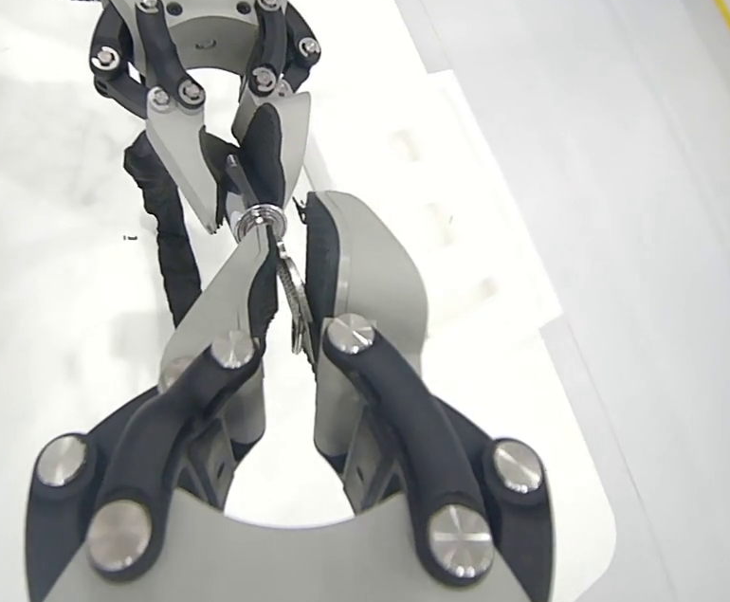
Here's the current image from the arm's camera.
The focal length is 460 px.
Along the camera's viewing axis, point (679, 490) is 1.55 metres out.
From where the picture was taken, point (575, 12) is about 1.61 metres away.
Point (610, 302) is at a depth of 1.52 metres.
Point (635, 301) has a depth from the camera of 1.57 metres.
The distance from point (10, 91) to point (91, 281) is 0.19 metres.
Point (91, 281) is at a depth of 0.37 metres.
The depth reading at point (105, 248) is 0.37 metres.
